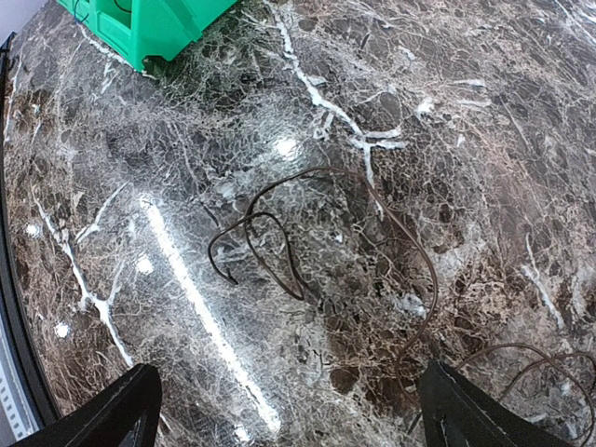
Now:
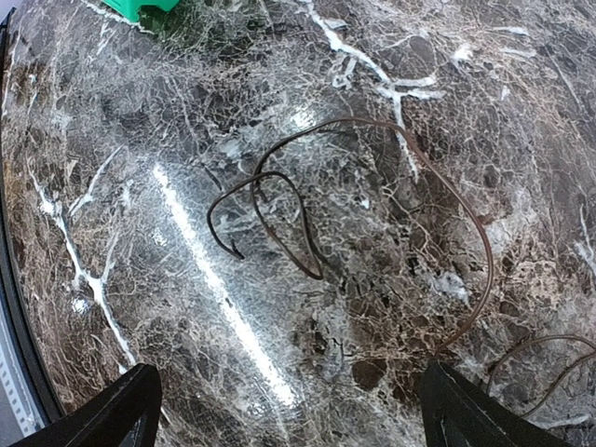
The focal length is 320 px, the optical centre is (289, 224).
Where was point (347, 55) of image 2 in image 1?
[326, 110]
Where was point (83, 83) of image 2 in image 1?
[88, 119]
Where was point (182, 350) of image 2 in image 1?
[182, 363]
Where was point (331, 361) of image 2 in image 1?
[312, 369]
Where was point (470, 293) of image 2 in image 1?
[428, 311]
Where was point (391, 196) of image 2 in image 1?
[361, 232]
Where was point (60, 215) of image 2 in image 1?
[66, 242]
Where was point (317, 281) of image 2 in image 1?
[299, 302]
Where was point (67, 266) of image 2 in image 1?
[73, 289]
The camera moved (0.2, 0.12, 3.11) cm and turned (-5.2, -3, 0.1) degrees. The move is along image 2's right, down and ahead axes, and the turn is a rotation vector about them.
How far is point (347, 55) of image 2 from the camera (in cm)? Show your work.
Same point in image 1: (326, 110)
Lens distortion: too large to triangulate
Depth by eye ≈ 15.5 cm
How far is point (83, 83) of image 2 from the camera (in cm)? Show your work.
Same point in image 1: (88, 119)
Lens distortion: too large to triangulate
Depth by eye ≈ 22.7 cm
